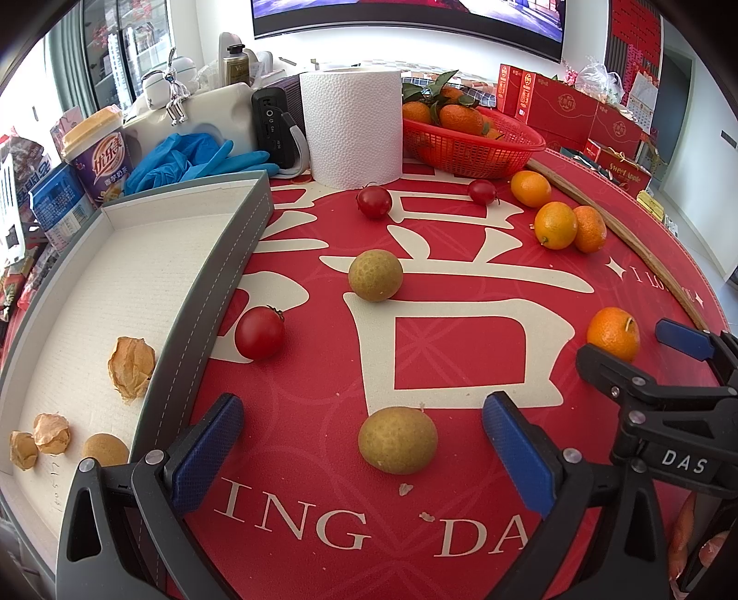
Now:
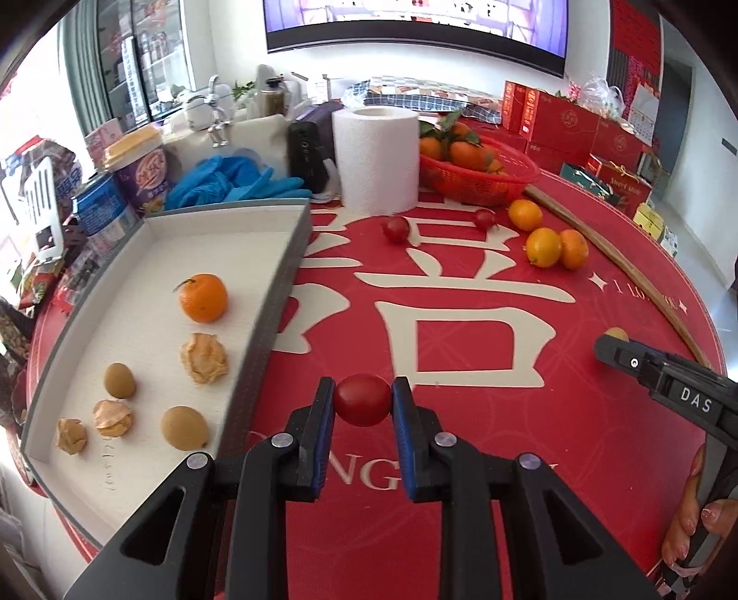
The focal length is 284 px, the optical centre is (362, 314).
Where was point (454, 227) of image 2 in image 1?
[446, 201]
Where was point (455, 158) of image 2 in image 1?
[446, 123]
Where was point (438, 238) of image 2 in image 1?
[427, 214]
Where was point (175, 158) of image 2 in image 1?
[135, 140]
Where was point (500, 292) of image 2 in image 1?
[504, 279]
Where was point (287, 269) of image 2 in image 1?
[231, 255]
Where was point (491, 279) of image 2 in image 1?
[493, 262]
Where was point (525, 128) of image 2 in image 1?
[520, 111]
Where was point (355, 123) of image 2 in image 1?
[325, 81]
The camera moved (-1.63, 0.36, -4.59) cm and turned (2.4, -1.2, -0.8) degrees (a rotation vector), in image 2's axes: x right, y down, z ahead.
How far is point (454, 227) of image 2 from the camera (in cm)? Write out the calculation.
Same point in image 1: (446, 201)
Lens distortion: too large to triangulate
Depth ≈ 25.4 cm
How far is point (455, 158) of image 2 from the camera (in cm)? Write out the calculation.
Same point in image 1: (446, 123)
Lens distortion: too large to triangulate
Depth ≈ 25.2 cm
